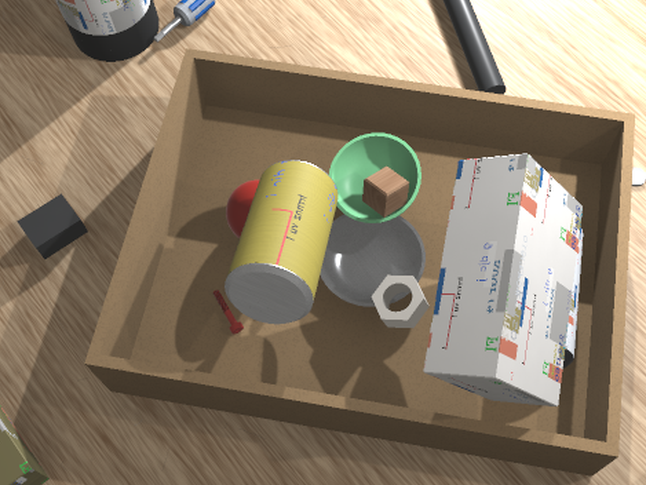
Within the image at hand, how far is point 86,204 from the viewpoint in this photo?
2.584 feet

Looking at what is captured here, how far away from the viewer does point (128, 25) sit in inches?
32.41

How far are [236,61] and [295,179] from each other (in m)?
0.162

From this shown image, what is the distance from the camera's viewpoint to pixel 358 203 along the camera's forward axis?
2.457 feet

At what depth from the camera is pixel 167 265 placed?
2.475ft

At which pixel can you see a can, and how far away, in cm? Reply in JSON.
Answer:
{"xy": [283, 243], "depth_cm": 61.2}

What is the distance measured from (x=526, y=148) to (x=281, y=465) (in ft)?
1.199

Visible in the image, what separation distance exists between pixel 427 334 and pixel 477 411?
78 mm

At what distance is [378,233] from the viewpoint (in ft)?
2.477

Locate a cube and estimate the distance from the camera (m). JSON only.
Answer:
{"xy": [384, 192], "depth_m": 0.700}

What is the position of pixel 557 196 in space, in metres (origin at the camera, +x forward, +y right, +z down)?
(0.616, 0.172, -0.034)

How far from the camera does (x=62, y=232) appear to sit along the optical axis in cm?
75.1

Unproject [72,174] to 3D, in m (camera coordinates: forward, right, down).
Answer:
(0.802, -0.234, -0.064)

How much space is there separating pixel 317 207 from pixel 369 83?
15.4cm

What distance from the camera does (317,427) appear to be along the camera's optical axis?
27.09 inches

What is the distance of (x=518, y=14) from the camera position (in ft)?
2.855

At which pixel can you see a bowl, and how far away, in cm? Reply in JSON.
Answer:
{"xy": [369, 161], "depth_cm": 75.6}
